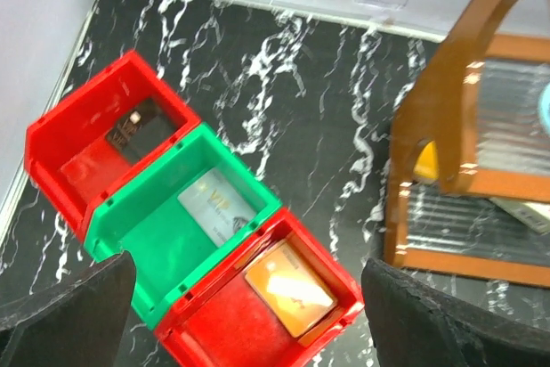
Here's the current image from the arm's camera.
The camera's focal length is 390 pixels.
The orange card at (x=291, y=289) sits 0.273 m from the gripper's fingertips.
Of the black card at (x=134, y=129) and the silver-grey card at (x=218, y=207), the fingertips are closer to the silver-grey card.
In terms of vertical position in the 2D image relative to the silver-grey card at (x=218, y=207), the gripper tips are further down.
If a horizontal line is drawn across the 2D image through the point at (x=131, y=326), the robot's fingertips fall above it.
